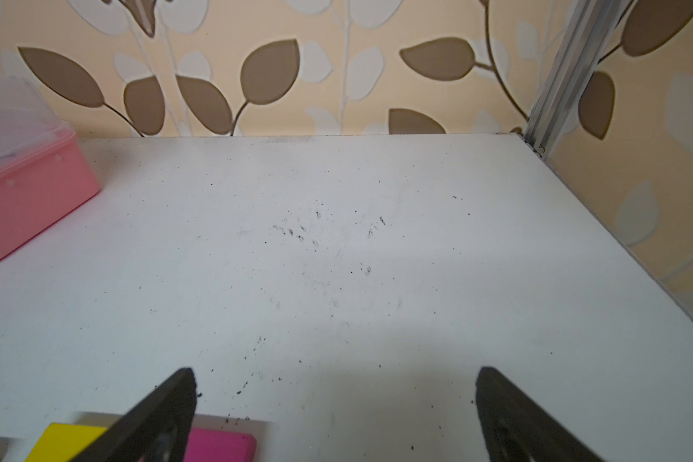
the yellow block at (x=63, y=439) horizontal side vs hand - Left
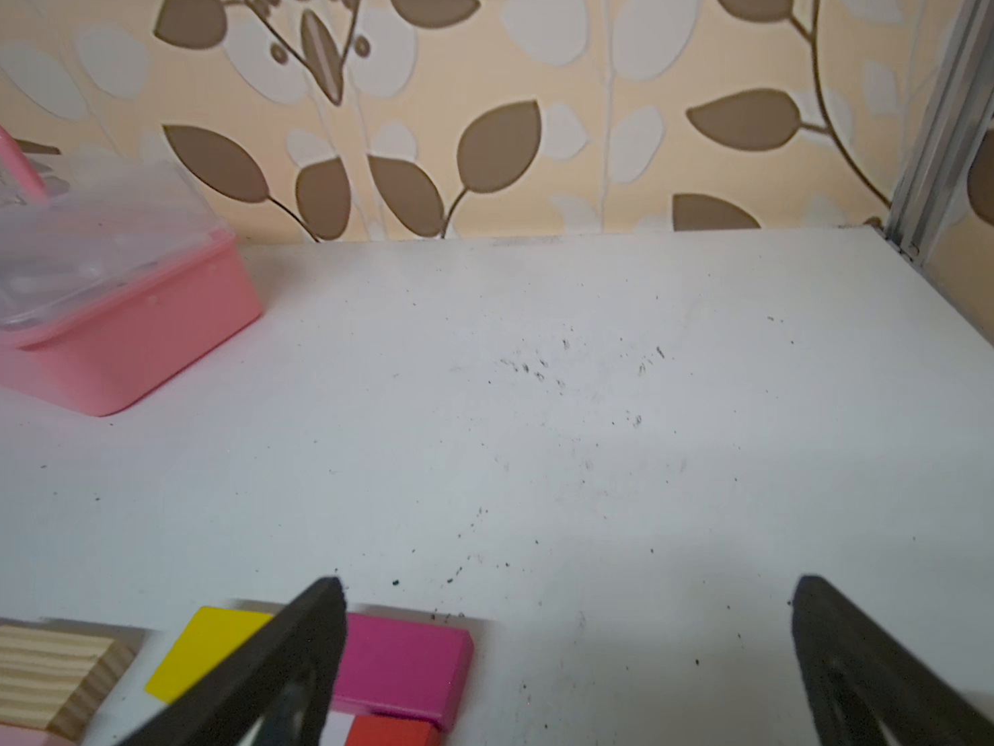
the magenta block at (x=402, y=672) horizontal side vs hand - Left
